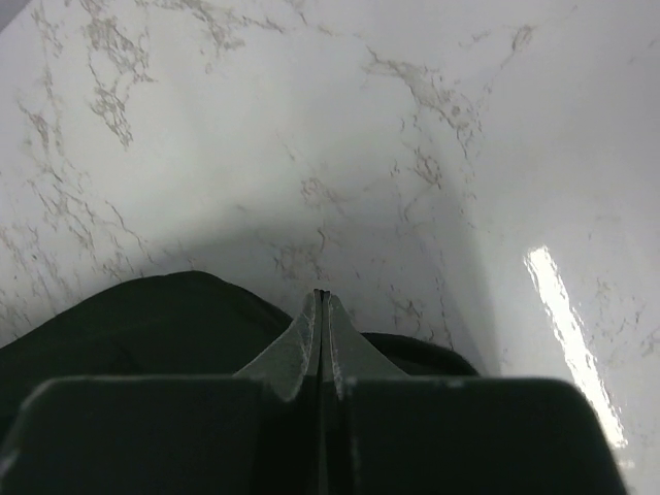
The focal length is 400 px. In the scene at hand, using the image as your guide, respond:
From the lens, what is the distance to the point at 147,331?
29.7cm

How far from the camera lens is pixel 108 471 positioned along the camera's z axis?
1.17 inches

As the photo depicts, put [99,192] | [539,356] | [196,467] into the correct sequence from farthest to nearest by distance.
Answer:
[99,192], [539,356], [196,467]

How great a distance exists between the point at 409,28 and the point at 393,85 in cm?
2.9

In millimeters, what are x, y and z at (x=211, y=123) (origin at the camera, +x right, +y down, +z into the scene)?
(-76, -82, 261)

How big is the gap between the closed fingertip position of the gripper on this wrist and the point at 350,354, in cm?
5.9

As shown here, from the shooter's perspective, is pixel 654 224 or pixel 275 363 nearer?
pixel 275 363

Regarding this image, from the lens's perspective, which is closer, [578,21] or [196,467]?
[196,467]

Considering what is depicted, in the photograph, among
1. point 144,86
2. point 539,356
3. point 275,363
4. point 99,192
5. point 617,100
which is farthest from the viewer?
point 99,192

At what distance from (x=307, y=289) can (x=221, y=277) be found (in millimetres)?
66

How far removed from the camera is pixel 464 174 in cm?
20.8

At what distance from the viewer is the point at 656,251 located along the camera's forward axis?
18.1cm

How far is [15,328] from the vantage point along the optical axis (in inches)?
14.87

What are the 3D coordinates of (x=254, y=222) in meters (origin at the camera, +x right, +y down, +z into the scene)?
(-0.048, -0.017, 0.260)

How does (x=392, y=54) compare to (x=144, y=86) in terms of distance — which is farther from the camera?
(x=144, y=86)

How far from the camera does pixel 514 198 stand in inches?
7.89

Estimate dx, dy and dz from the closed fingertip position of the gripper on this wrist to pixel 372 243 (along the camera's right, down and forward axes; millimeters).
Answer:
(28, -23, 83)

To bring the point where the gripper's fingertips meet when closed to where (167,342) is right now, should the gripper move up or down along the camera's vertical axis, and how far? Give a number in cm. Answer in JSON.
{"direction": "down", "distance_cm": 4.8}

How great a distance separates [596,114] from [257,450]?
0.211m

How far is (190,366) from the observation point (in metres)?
0.284

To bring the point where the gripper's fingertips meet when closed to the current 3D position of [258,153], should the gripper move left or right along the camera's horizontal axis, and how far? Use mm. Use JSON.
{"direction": "left", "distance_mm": 42}

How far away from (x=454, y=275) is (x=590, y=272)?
0.064 m

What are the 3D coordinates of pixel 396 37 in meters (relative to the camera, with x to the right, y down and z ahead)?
(0.036, -0.111, 0.210)

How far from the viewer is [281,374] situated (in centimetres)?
7.9

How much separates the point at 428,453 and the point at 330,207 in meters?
0.212

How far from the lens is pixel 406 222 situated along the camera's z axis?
0.223 m

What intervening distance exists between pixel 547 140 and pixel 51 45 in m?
0.354
